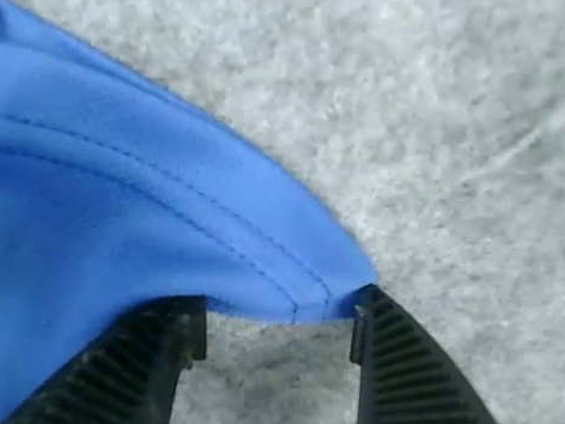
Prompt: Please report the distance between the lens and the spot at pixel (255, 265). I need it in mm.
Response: 115 mm

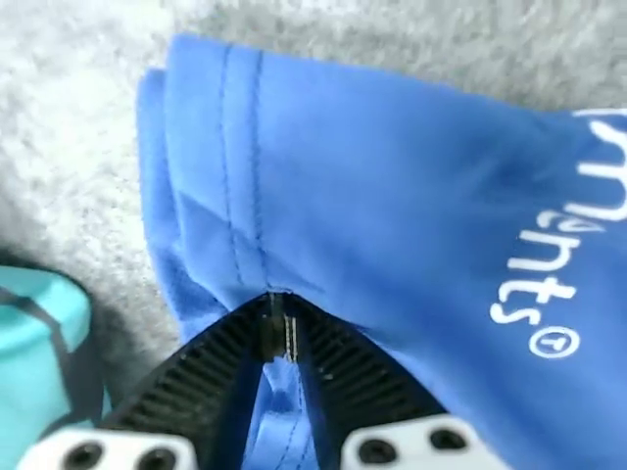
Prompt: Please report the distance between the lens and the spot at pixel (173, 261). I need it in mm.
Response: 110 mm

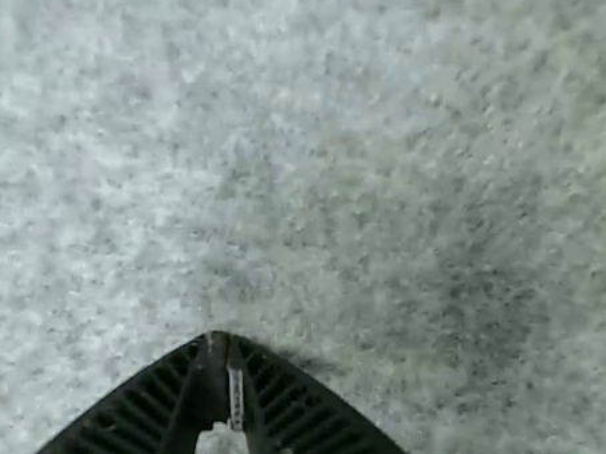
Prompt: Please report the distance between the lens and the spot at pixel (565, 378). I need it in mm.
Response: 129 mm

